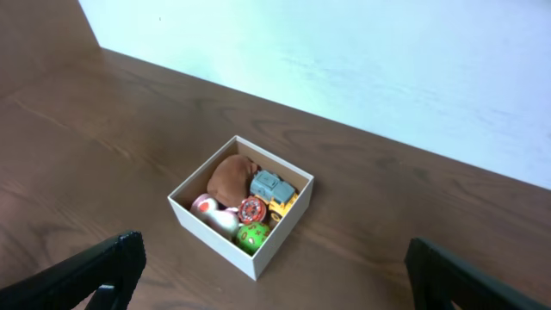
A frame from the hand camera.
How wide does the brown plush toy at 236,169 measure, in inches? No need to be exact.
About 3 inches
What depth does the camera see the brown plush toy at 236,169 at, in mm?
About 539 millimetres
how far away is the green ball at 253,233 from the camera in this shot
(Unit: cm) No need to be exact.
About 47 centimetres
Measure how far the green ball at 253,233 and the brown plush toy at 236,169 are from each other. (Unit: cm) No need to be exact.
About 13 centimetres
